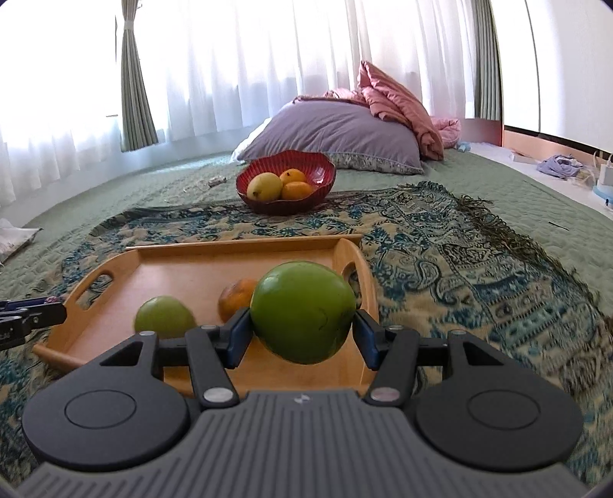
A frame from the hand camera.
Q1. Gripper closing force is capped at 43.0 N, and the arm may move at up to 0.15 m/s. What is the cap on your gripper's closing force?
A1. 43.0 N

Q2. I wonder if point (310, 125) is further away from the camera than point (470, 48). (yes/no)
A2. No

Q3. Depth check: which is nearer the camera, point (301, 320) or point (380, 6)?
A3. The nearer one is point (301, 320).

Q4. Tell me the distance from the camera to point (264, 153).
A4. About 101.9 cm.

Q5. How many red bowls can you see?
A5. There is one red bowl.

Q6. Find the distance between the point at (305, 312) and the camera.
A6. 11.8 cm from the camera.

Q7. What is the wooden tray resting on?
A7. The wooden tray is on a dark patterned cloth.

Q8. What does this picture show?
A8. Your dark gripper holds a round green fruit above a wooden tray on a patterned cloth, with a red bowl of fruit, a pillow and a bundled pink blanket further back on the bed.

